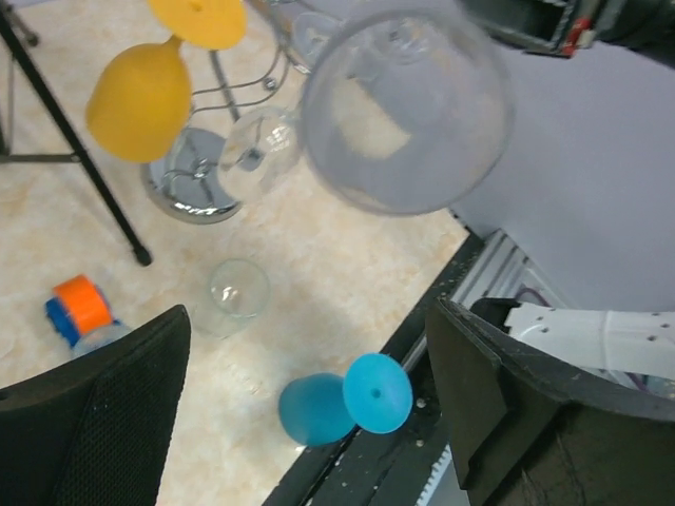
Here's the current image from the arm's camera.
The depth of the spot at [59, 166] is 55.0 cm.
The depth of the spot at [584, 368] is 53.3 cm.
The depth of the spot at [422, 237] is 78.9 cm.
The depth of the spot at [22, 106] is 56.0 cm.
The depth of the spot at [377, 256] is 72.6 cm.
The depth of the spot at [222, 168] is 43.5 cm.
